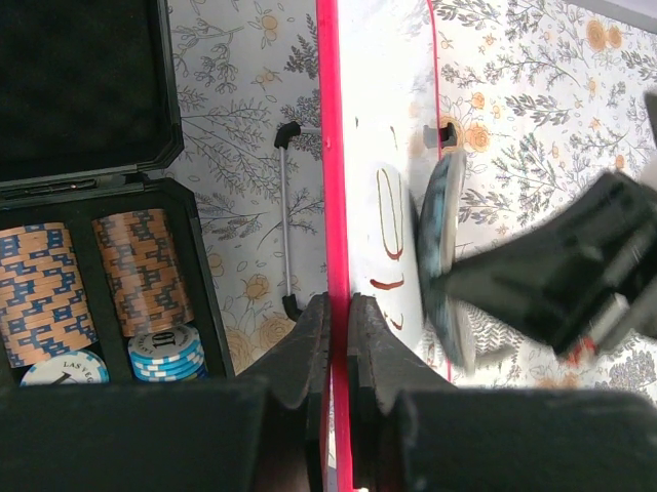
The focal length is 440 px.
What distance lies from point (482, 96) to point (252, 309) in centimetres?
31.8

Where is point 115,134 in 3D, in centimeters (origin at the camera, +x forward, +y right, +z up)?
(25.5, -12.0, 6.3)

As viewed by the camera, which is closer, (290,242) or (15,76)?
(15,76)

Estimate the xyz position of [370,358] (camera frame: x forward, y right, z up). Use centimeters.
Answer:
(8.7, 0.8, -2.2)

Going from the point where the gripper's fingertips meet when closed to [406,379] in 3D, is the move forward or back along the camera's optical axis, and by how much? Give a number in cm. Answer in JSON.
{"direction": "back", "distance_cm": 7.3}

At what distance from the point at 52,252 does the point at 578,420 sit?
256 millimetres

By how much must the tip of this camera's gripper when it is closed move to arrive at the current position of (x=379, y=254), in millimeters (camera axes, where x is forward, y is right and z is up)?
(40, 16, 17)

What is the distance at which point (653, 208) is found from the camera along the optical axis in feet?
0.68

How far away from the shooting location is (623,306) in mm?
222

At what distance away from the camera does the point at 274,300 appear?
349 mm

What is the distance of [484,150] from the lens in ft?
1.47

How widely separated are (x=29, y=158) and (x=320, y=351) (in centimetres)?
22.6

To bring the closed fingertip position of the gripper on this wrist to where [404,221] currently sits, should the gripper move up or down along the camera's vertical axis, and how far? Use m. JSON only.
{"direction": "up", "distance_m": 0.033}

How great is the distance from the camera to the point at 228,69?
0.34m

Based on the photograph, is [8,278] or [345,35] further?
[8,278]

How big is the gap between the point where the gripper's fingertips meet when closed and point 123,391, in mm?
118

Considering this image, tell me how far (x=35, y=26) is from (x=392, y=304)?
0.713 feet

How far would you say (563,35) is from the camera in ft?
1.67

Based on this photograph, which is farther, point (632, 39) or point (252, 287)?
point (632, 39)

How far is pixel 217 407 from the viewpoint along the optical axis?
3.2 centimetres

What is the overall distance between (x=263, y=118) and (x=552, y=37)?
376mm

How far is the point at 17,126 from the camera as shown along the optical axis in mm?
234

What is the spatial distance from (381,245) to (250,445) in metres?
0.16

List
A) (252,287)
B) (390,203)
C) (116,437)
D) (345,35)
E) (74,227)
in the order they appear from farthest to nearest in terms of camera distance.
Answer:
(252,287)
(74,227)
(390,203)
(345,35)
(116,437)

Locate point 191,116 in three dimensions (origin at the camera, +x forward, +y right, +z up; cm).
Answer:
(32.6, -9.9, 9.4)

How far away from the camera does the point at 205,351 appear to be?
27.1 cm

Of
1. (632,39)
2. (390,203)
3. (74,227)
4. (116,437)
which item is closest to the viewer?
(116,437)
